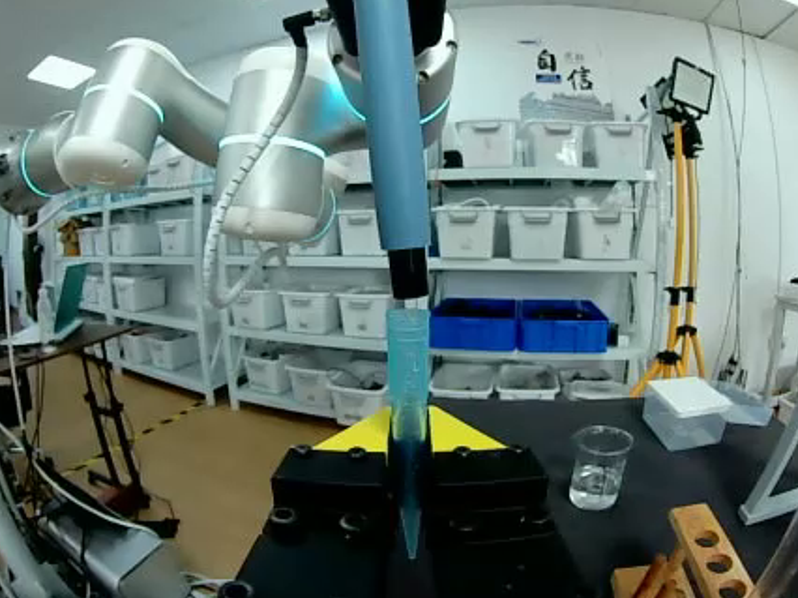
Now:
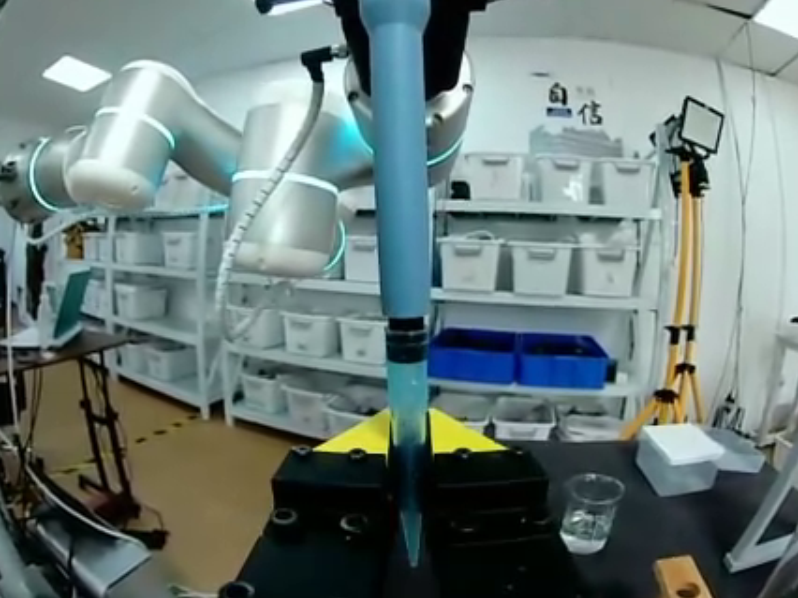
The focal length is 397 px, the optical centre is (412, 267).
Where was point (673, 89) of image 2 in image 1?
[662, 52]
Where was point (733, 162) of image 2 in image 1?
[725, 123]
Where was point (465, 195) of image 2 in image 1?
[458, 164]
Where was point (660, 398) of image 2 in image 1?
[662, 360]
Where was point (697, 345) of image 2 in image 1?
[697, 307]
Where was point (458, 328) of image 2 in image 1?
[457, 298]
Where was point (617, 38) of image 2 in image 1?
[603, 4]
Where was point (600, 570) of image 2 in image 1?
[612, 528]
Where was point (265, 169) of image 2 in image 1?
[251, 133]
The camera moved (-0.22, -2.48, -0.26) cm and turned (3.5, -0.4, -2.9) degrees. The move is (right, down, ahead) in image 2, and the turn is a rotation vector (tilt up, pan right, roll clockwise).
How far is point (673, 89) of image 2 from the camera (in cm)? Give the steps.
In image 1: (662, 52)
Lens distortion: too large to triangulate
Depth by eye ~ 201.3 cm
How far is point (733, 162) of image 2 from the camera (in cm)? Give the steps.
In image 1: (725, 123)
Lens distortion: too large to triangulate
Depth by eye ~ 190.7 cm
